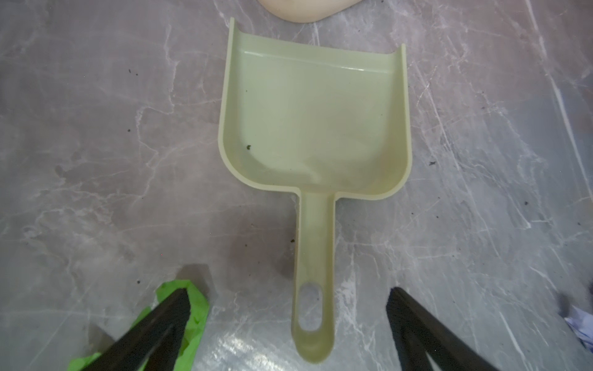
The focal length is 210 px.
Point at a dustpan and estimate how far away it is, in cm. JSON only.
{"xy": [314, 122], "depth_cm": 15.4}
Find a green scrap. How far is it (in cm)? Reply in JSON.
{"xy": [198, 313], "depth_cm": 11.9}
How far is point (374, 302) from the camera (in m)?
0.14
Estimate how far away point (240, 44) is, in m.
0.16
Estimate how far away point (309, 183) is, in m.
0.15
